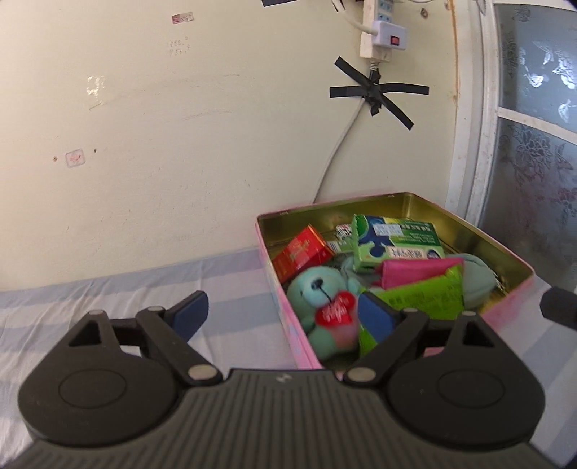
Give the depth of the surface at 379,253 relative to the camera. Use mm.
307 millimetres

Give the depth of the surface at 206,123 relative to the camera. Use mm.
351 millimetres

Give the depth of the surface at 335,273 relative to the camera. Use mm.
271 millimetres

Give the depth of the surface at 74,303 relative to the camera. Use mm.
328 millimetres

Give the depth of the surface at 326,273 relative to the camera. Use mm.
268 millimetres

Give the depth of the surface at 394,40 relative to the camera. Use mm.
302 millimetres

